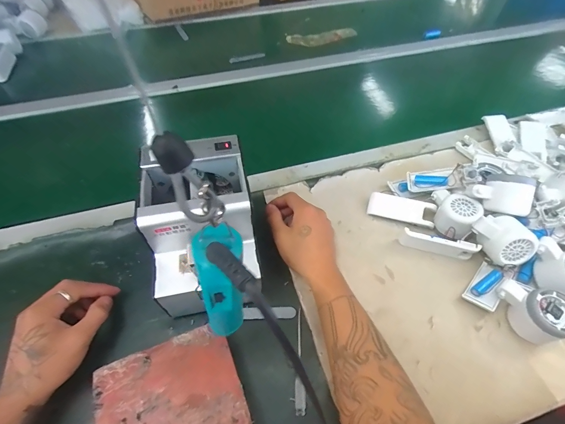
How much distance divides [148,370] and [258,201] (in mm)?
285

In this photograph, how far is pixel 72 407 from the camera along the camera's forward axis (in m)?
0.349

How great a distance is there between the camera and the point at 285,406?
1.172 feet

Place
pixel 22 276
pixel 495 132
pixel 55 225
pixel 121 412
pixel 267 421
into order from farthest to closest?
pixel 495 132, pixel 55 225, pixel 22 276, pixel 267 421, pixel 121 412

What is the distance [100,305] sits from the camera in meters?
0.385

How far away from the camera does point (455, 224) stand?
0.461 m

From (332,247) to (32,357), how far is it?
35.2 cm

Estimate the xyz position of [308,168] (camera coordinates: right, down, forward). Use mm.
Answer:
(47, -80, 578)

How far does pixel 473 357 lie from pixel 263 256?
0.974ft

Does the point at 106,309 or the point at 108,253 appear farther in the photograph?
the point at 108,253

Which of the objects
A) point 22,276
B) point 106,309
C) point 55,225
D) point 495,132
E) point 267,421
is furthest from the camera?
point 495,132

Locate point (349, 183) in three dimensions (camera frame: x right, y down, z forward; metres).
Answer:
(0.118, -0.049, 0.547)

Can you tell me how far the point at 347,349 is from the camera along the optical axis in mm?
342

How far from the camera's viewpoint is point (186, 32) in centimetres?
91.2

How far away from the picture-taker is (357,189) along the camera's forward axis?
21.22 inches

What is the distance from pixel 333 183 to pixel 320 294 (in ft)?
0.730

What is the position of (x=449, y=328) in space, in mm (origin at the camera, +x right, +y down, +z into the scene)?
(217, 151, 406)

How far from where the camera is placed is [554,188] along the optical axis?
476 mm

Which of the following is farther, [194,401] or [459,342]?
[459,342]

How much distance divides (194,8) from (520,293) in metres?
1.018

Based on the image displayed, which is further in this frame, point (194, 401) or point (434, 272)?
point (434, 272)

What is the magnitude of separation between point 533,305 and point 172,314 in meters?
0.446

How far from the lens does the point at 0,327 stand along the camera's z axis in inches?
16.42
